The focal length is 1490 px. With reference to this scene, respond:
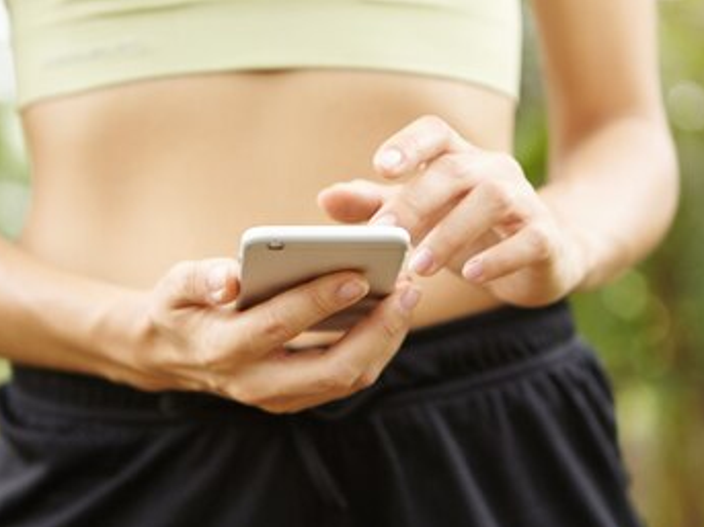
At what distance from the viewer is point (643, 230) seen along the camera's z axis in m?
1.19

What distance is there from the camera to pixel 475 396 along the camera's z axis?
1092 mm

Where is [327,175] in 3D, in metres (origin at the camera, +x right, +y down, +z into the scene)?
(-0.02, -0.06, 1.09)

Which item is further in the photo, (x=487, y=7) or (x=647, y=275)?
(x=647, y=275)

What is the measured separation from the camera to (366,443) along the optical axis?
3.46 feet

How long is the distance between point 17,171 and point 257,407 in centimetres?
851

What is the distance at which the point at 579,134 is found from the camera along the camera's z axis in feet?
4.29

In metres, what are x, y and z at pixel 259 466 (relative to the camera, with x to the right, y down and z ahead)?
(-0.06, 0.14, 1.04)

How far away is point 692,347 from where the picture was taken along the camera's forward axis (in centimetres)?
524

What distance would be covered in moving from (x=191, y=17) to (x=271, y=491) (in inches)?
13.6

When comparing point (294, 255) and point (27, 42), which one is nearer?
point (294, 255)

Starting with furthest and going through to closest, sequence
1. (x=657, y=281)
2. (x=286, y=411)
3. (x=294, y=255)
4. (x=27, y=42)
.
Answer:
(x=657, y=281), (x=27, y=42), (x=286, y=411), (x=294, y=255)

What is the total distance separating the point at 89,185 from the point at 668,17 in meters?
3.91

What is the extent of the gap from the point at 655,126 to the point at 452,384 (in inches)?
13.5

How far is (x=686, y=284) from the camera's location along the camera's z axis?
4.68 meters

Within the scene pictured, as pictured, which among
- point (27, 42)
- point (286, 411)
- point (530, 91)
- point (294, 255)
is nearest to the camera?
point (294, 255)

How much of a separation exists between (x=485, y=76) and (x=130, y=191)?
0.93ft

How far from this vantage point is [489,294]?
1118mm

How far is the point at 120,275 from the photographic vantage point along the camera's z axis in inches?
43.1

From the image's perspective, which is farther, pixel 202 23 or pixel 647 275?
pixel 647 275

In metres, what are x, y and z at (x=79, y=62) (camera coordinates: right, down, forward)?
(-0.20, -0.15, 1.10)

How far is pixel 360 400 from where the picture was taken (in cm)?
106

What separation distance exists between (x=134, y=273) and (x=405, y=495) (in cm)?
26
